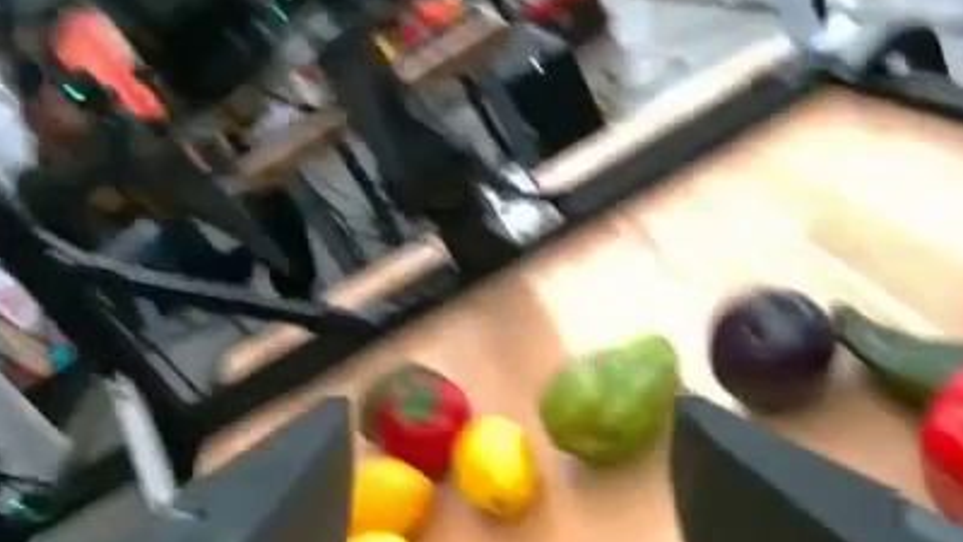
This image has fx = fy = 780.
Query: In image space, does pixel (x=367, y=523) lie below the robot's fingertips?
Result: yes
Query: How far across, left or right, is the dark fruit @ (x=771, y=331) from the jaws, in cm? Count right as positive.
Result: 16.9
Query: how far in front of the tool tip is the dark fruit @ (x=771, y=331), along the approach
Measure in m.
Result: 0.296
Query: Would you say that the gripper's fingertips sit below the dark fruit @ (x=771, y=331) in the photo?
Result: yes
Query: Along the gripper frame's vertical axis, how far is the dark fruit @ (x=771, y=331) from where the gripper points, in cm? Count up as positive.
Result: -10.6
